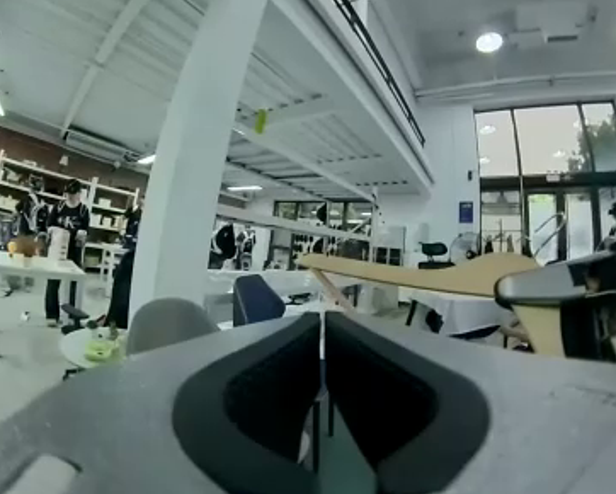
> So how far away from us is pixel <489, 171> in this picture? A rough figure will do.
15 feet
> is pixel <247, 307> nearer to camera compared to pixel <422, 322>
Write 1 for yes and 0 for no.
1
> distance from camera to pixel <179, 241>? A rough figure will do.
3 feet
> Tell me the distance from the viewpoint to pixel <429, 302>. A rough figure will do.
7 feet
> Taking pixel <480, 336> as the reference, how far behind it is pixel <468, 212> in depth? A rough figure will do.
9 feet
> distance pixel <247, 307> and pixel <480, 336>
A rough figure will do.
6 feet
> Pixel <422, 322> and pixel <179, 241>: distance? A rough figure will do.
7 feet
